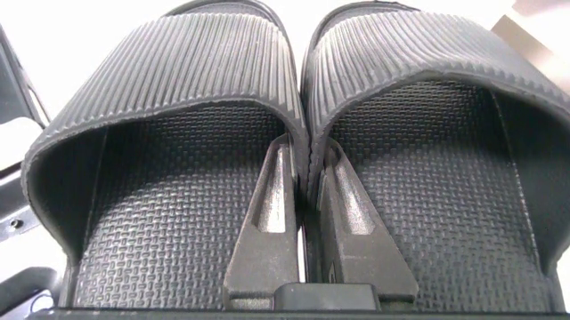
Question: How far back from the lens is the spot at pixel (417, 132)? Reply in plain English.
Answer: Depth: 0.140 m.

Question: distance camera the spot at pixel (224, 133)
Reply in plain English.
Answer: That's 0.125 m.

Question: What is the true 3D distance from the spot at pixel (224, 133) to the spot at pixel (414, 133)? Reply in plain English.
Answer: That's roughly 0.089 m.

